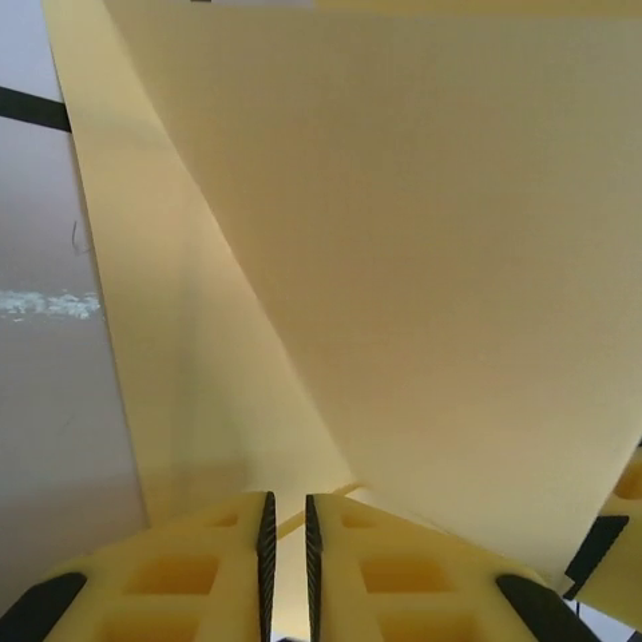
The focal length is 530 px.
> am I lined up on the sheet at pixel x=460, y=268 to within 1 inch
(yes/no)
No
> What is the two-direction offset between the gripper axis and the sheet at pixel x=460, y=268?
Right 26 mm, up 44 mm
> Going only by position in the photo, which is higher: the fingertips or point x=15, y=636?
The fingertips
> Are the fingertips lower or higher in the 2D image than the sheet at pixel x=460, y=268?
Lower
